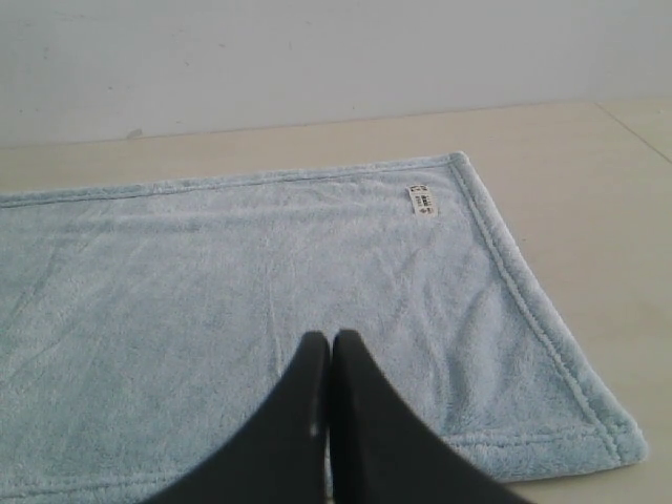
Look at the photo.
distance camera the point at column 528, row 38
Use a full sentence.
Answer: The point at column 528, row 38 is at a depth of 0.616 m.
distance camera the point at column 126, row 129
Use a full sentence.
Answer: The point at column 126, row 129 is at a depth of 0.654 m.
distance camera the point at column 142, row 347
Use a full sentence.
Answer: The point at column 142, row 347 is at a depth of 0.361 m.
distance camera the point at column 395, row 222
Use a full sentence.
Answer: The point at column 395, row 222 is at a depth of 0.467 m.
distance camera the point at column 612, row 260
Use a full sentence.
Answer: The point at column 612, row 260 is at a depth of 0.404 m.
distance camera the point at column 448, row 403
Use a full sentence.
Answer: The point at column 448, row 403 is at a depth of 0.307 m.
Can you measure the point at column 126, row 129 to the point at column 448, row 403? Use a full sentence.
Answer: The segment joining the point at column 126, row 129 and the point at column 448, row 403 has a length of 0.530 m.
